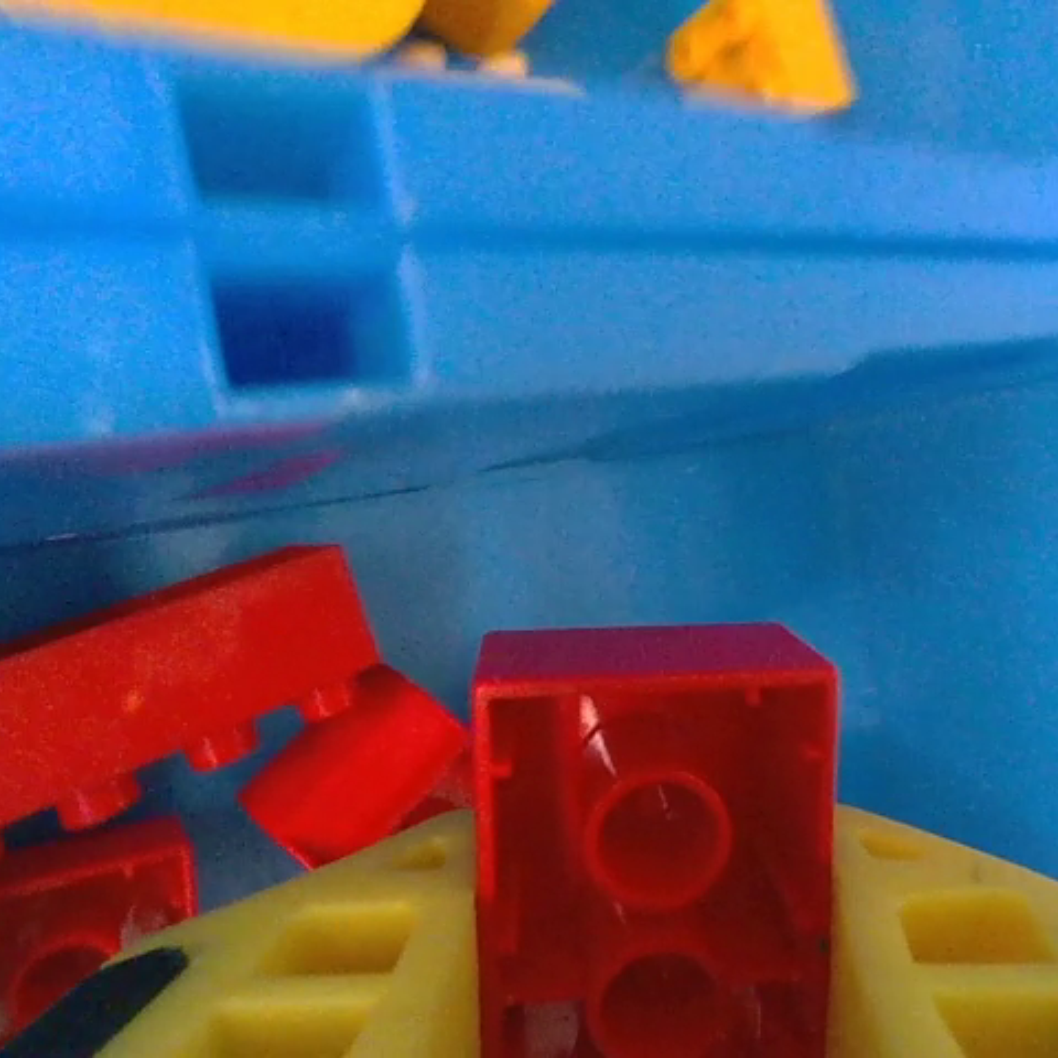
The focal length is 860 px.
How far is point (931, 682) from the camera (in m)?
0.21
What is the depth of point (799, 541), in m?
0.22
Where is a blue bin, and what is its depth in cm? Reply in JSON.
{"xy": [494, 342], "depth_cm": 5.7}
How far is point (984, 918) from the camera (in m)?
0.07
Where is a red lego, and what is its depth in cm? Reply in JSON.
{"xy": [655, 761], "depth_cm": 7.3}
